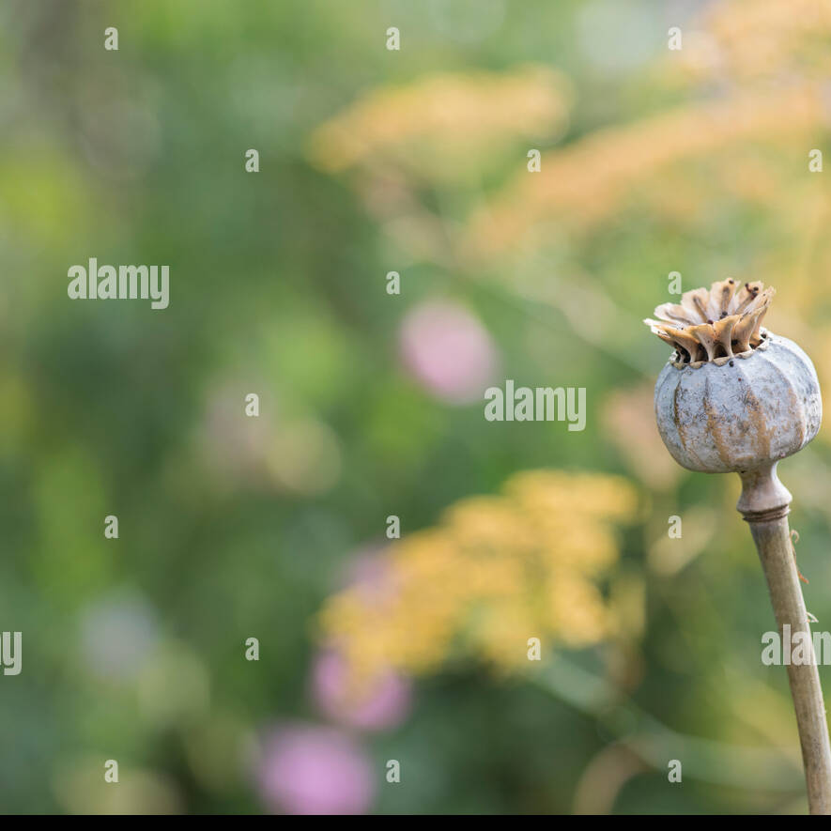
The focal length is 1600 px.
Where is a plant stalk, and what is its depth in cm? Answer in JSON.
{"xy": [791, 614], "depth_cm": 31.3}
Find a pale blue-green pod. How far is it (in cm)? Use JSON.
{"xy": [739, 407], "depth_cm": 33.9}
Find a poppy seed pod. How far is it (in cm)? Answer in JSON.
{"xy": [747, 436], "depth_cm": 34.1}
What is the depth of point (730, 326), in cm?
34.6
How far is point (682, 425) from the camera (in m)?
0.34
